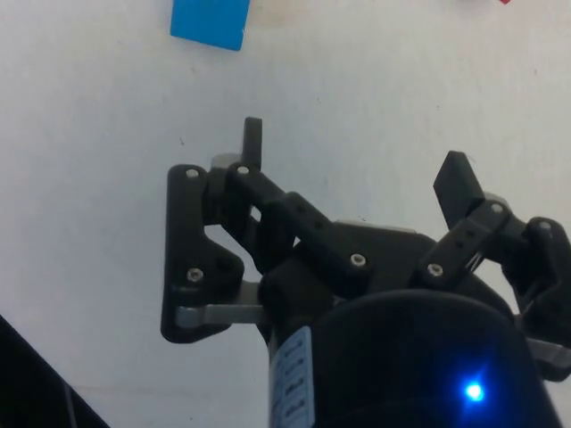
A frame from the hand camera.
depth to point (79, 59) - 43.4 centimetres
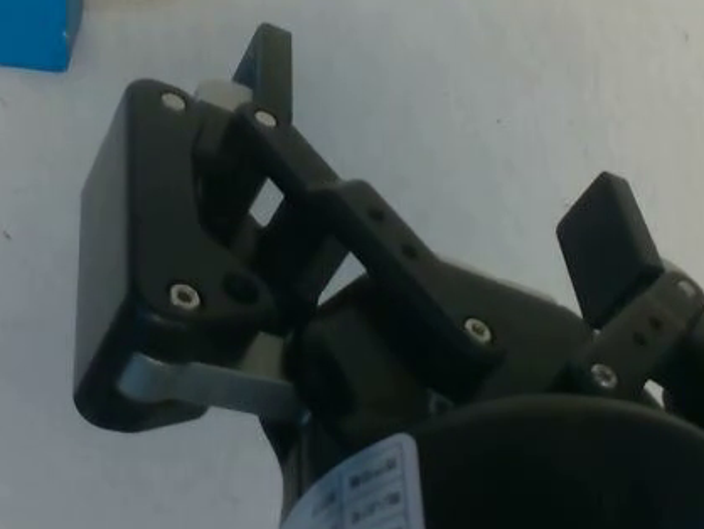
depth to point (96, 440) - 54.7 centimetres
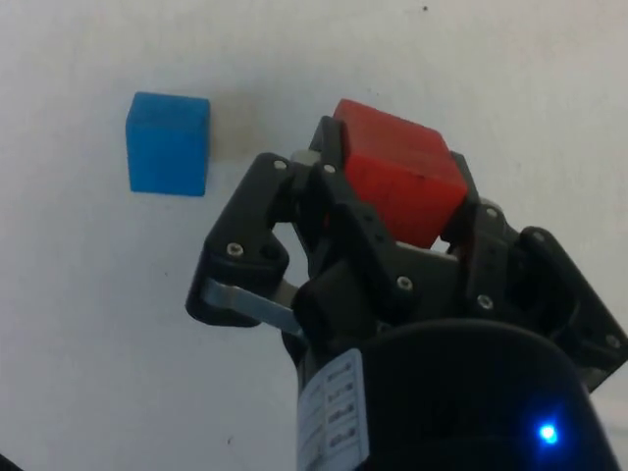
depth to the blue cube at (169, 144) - 37.9 centimetres
